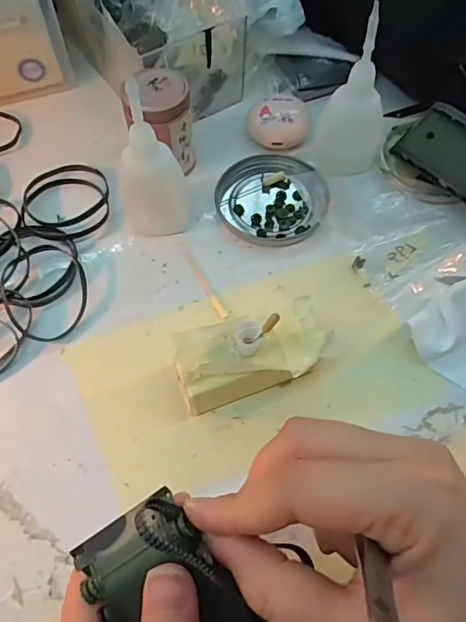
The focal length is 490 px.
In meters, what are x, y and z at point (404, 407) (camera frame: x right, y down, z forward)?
(0.098, 0.055, 0.279)

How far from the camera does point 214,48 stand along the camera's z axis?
1.164ft

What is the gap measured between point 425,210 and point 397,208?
1.9 centimetres

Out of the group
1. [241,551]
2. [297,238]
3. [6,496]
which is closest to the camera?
[241,551]

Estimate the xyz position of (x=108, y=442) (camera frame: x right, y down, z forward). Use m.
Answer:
(-0.069, 0.073, 0.272)

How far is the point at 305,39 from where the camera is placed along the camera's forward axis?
423mm

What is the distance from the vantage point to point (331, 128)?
33.8 cm

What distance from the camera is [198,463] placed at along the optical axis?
269 millimetres

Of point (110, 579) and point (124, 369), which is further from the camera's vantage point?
point (124, 369)

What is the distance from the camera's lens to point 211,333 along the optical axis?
0.263 metres

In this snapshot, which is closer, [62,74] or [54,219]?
[54,219]

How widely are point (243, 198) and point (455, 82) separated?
0.173m

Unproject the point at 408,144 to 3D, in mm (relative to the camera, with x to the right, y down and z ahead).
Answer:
(129, -122, 360)

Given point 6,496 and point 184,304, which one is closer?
point 6,496

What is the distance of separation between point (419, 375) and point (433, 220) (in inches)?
4.39

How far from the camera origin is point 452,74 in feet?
1.151

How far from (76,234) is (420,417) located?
9.92 inches

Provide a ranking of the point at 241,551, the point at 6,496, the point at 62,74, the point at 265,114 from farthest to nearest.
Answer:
the point at 62,74, the point at 265,114, the point at 6,496, the point at 241,551

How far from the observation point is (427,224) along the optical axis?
0.327 metres

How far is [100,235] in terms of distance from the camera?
1.131 ft

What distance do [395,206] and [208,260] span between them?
13.5cm

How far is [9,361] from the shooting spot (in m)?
0.297
